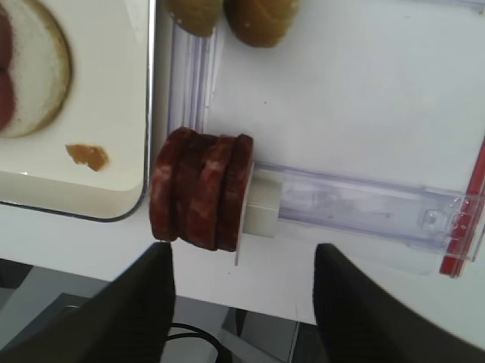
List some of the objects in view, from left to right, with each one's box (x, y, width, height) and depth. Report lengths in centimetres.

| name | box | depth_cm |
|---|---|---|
| white tray | [0, 0, 156, 220] | 22.2 |
| sliced brown sausage | [0, 72, 15, 58] | 21.1 |
| sliced brown sausage | [0, 5, 13, 67] | 20.2 |
| sliced brown sausage | [149, 127, 47, 114] | 17.3 |
| brown bread roll | [164, 0, 59, 37] | 13.9 |
| sliced brown sausage | [175, 135, 42, 105] | 17.2 |
| sliced brown sausage | [187, 136, 48, 114] | 16.4 |
| sliced brown sausage | [216, 135, 37, 117] | 17.0 |
| brown bread roll | [224, 0, 75, 48] | 14.3 |

